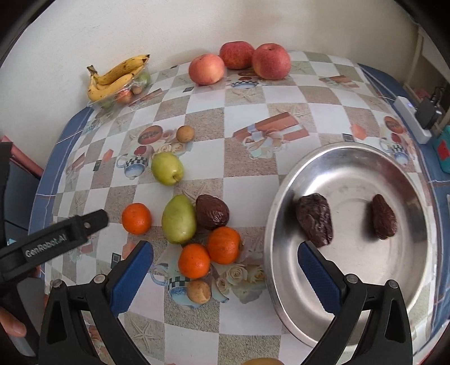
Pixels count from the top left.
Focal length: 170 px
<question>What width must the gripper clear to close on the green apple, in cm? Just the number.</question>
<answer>3.7</answer>
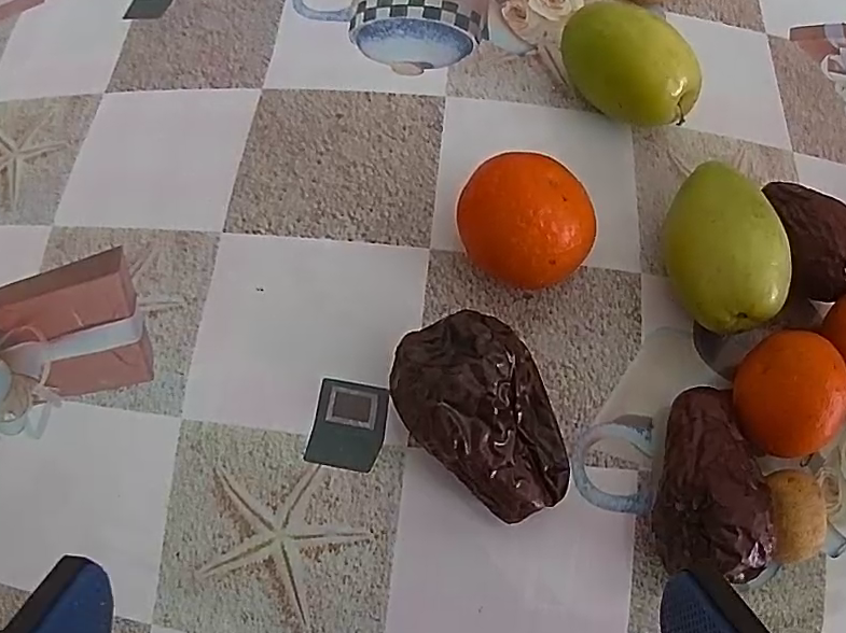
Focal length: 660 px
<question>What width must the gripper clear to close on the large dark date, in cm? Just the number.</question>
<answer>3.5</answer>
